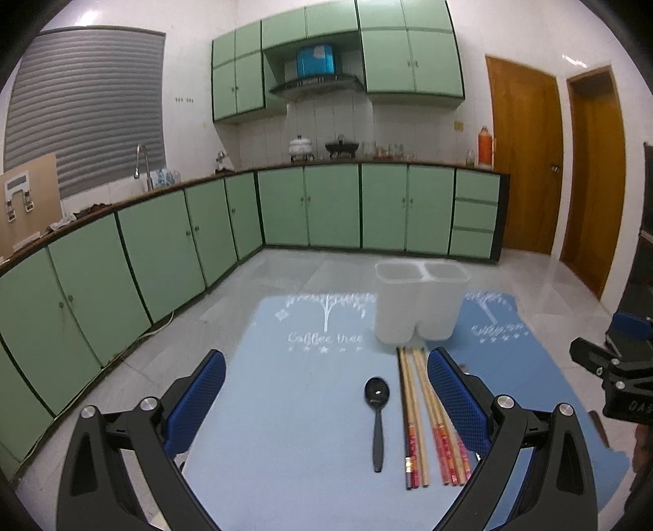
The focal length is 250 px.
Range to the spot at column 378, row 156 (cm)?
Close to 183.0 centimeters.

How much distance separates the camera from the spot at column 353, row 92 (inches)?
Roughly 75.8 inches from the viewpoint.

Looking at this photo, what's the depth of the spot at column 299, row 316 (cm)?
It's 49.3 centimeters away.

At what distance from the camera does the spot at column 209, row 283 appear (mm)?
It's about 1641 millimeters away.

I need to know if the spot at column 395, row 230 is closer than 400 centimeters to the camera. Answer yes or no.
yes

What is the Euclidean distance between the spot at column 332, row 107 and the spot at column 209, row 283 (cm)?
My estimate is 197.9 centimeters.

